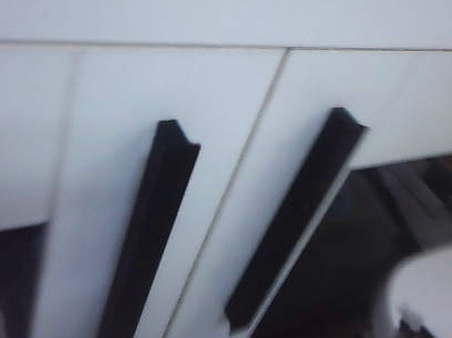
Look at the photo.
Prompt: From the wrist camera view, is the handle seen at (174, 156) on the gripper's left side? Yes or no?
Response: Yes.

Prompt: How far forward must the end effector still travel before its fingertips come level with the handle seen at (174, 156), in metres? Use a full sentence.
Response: Depth-wise, along the approach, the handle seen at (174, 156) lies in front of the fingers by 0.067 metres.

